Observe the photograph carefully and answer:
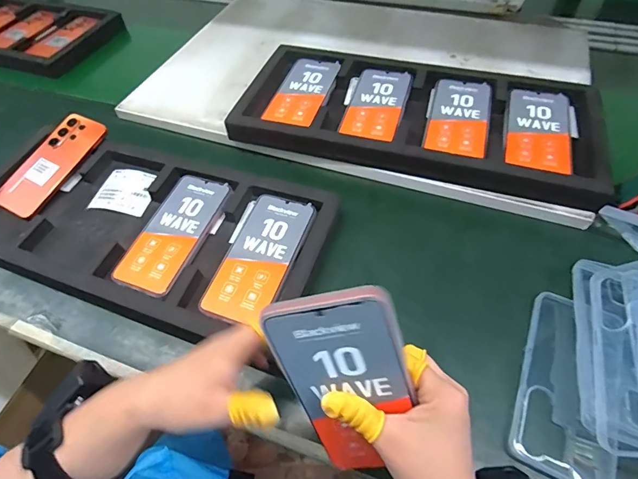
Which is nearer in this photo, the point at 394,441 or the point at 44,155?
the point at 394,441

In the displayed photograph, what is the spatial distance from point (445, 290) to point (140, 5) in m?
0.972

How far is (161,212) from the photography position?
0.499m

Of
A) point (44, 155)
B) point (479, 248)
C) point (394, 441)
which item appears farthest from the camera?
point (44, 155)

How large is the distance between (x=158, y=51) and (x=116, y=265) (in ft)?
2.165

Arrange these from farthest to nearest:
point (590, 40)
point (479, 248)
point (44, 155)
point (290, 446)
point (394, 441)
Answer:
point (590, 40)
point (44, 155)
point (479, 248)
point (290, 446)
point (394, 441)

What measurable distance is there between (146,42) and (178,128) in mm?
434

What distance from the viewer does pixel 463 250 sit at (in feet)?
1.566

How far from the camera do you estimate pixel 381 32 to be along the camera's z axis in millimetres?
751

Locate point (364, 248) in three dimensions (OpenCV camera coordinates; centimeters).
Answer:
(5.5, 1.2, 48.7)

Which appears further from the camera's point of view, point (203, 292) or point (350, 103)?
point (350, 103)

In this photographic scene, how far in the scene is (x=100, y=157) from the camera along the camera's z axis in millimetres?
557

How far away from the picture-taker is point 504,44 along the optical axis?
710 millimetres

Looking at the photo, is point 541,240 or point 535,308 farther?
point 541,240

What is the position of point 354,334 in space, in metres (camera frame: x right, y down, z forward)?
(0.020, 0.057, 0.238)

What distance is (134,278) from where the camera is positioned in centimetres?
44.9

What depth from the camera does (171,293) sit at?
17.01 inches

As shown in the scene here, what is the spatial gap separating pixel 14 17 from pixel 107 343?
87.1 centimetres

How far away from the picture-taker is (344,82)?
621 millimetres

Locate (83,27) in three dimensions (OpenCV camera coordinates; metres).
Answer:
(-0.493, -0.442, 0.803)

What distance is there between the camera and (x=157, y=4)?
37.06 inches

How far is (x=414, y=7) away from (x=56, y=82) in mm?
733

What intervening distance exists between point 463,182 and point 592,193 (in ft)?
0.445
